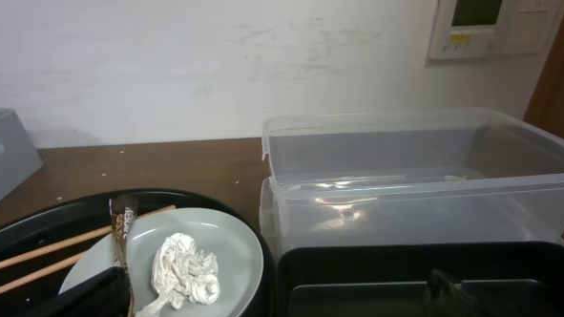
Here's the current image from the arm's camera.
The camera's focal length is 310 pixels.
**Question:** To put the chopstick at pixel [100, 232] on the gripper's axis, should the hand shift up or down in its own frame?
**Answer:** down

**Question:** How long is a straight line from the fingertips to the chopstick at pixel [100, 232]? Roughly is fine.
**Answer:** ~35 cm

